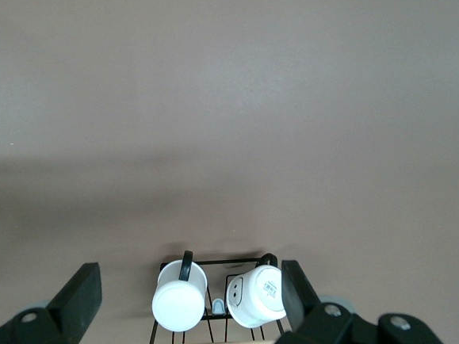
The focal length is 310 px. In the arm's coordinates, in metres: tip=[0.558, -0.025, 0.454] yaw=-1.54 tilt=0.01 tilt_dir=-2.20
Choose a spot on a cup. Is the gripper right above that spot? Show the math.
Cup: pixel (179, 296)
Spot straight below the gripper: (202, 157)
Error right in the picture ≈ -0.038 m
Error up in the picture ≈ -0.208 m
Picture right, in the arm's axes = (cos(yaw), sin(yaw)) = (cos(-1.54), sin(-1.54)) = (0.031, -1.000)
Picture up, in the arm's axes = (-sin(yaw), cos(yaw)) = (1.000, 0.031)
Move = error right × picture right + error up × picture up = -0.038 × (0.031, -1.000) + (-0.208) × (1.000, 0.031) = (-0.209, 0.032) m
Goal = tip + move = (0.558, -0.025) + (-0.209, 0.032) = (0.349, 0.007) m
Length of the move = √((-0.209)² + 0.032²) = 0.211 m
Lined up (within 0.02 m)? 0.211 ≥ 0.02, so no
